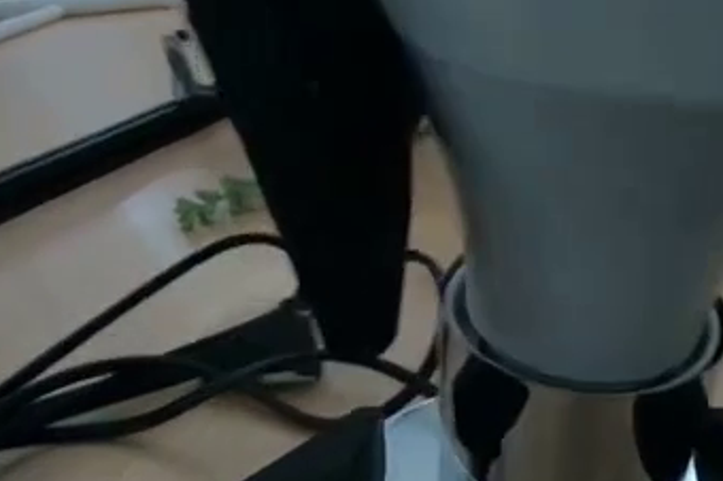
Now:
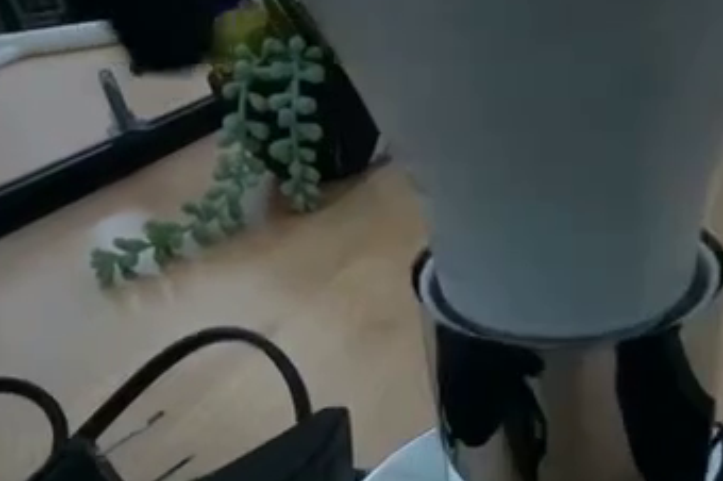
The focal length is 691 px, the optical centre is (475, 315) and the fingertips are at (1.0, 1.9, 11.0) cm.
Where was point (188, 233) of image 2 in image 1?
[257, 187]
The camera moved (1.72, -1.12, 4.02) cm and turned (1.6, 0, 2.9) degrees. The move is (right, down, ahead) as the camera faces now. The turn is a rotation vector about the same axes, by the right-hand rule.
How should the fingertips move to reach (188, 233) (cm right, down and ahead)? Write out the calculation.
Match in image 1: (257, 187)
Lens distortion: small
With the camera's turn undone = (257, 187) rotated by (-1.6, 0, -2.9) degrees = (252, 218)
Parallax in x = 252 - 188 = 64 px
Pixels from centre = 252 - 475 = -223 px
Depth = (focal length * move right - pixels from centre * move ahead) / parallax = (691 * 1.72 - (-223) * 4.02) / 64 = (1188.52 - (-896.46)) / 64 = 2084.98 / 64 = 32.6 cm
Right of the camera = (x - centre x) * depth / focal length = (188 - 475) * 32.6 / 691 = -13.5 cm
Down from the camera = (y - centre y) * depth / focal length = (233 - 315) * 32.6 / 691 = -3.9 cm
From the fingertips = (right, down, depth) - fingertips = (-13.5, -3.9, 32.6) - (1.0, 1.9, 11.0) = (-14.5, -5.8, 21.6) cm
Between the fingers? no
